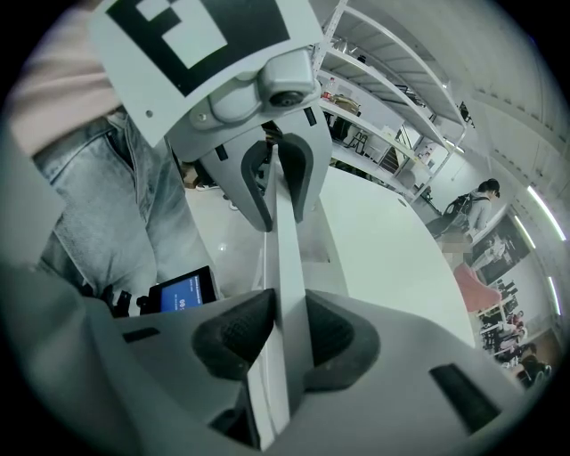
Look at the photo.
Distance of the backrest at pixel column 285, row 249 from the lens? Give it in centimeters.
11.6 centimeters.

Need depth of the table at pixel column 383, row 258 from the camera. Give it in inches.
10.2 inches.

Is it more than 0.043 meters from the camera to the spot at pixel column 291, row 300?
Yes.

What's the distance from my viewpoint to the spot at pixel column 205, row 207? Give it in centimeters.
116.0 centimeters.

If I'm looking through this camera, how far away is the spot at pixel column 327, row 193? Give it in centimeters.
36.3 centimeters.

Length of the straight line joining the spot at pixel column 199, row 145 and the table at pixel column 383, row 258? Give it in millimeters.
358 millimeters.

